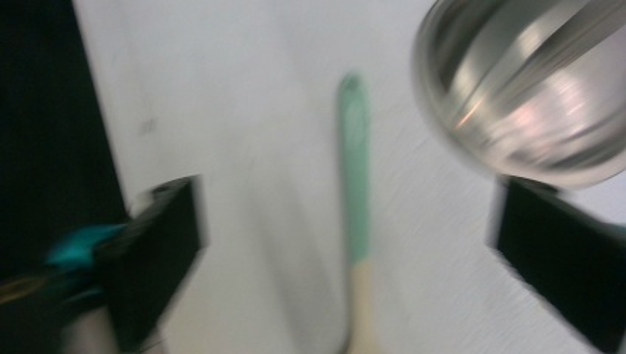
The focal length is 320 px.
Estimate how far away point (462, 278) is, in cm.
17.0
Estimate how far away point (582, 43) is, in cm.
17.3
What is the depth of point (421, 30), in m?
0.200
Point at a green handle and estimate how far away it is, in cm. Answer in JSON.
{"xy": [353, 95], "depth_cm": 18.9}
